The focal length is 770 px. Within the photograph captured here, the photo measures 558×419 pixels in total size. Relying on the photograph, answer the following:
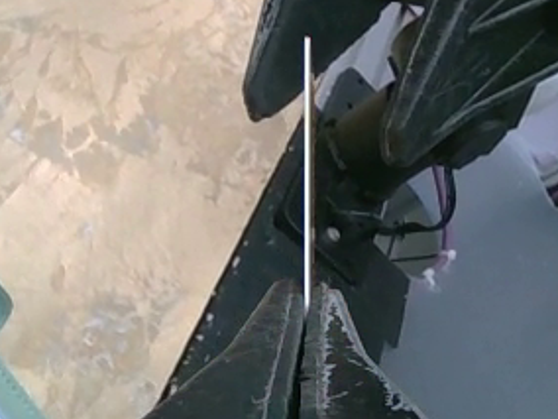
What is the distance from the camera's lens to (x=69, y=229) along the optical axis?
14.19 inches

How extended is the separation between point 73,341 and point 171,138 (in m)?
0.14

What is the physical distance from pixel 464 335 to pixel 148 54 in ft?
0.95

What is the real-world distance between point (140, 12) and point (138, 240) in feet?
0.53

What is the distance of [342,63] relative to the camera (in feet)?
2.02

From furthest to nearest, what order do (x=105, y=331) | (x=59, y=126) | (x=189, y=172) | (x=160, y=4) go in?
(x=160, y=4) → (x=189, y=172) → (x=59, y=126) → (x=105, y=331)

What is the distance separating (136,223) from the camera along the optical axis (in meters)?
0.39

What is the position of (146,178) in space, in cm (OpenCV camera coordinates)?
(-6.9, -1.7, 40.9)

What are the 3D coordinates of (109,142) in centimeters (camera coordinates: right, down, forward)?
(-8.7, -3.5, 40.2)

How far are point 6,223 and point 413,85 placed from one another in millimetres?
219

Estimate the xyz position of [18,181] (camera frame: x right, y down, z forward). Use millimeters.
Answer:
(-115, -13, 352)

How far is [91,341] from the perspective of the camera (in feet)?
1.12

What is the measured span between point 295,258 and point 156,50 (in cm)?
15.0

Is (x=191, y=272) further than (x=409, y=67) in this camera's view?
Yes

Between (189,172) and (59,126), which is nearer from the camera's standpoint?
(59,126)

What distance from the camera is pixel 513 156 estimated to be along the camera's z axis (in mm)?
778

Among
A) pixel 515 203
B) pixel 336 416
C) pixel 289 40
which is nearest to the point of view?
pixel 336 416

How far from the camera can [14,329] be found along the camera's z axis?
319mm

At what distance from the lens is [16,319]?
1.052 feet

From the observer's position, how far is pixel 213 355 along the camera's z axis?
382mm

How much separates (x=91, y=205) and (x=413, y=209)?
0.27 m

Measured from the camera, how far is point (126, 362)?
0.35m

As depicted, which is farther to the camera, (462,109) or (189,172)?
(189,172)
